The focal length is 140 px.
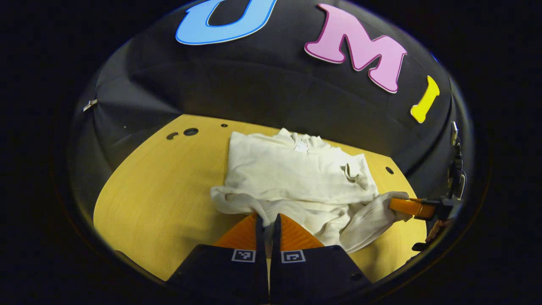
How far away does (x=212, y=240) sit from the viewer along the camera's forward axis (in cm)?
16.3

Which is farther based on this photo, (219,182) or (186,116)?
(186,116)

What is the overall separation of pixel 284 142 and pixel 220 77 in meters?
0.294

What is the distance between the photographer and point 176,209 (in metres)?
0.188

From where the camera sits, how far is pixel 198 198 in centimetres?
22.1

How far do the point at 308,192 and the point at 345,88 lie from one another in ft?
1.118

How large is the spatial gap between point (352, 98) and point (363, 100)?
4.4cm

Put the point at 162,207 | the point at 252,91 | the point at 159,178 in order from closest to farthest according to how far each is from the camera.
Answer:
1. the point at 162,207
2. the point at 159,178
3. the point at 252,91

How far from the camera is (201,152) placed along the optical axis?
0.322 meters

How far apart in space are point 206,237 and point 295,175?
23.5cm

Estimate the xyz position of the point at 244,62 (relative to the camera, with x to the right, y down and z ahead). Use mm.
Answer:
(-66, -280, 271)

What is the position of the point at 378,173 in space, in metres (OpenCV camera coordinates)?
(0.414, 0.074, 0.391)

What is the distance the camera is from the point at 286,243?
7.4 centimetres

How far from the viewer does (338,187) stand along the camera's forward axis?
29.2 cm

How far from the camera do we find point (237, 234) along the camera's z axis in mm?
86

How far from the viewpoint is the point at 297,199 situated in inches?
9.81

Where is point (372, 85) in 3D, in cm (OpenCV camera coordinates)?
(31.0, -24.3, 26.4)

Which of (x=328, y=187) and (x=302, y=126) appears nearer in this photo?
(x=328, y=187)

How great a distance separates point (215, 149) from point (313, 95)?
0.324 metres

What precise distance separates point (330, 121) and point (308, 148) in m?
0.133

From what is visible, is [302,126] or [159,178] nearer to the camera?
[159,178]

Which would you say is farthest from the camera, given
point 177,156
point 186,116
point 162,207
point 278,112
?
point 186,116

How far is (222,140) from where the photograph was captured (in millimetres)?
378
